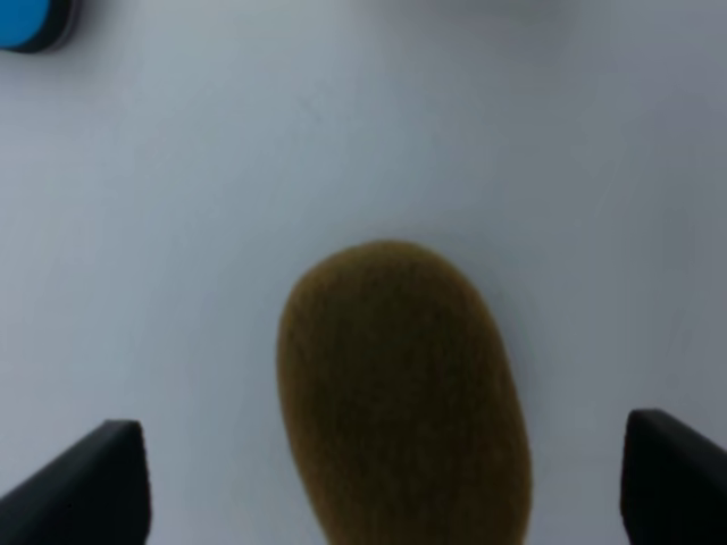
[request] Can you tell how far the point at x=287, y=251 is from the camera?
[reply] ~18.3 cm
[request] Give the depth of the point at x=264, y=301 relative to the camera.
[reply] ~18.7 cm
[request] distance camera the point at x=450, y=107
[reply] ~17.7 cm
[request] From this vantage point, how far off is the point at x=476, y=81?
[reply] ~17.6 cm
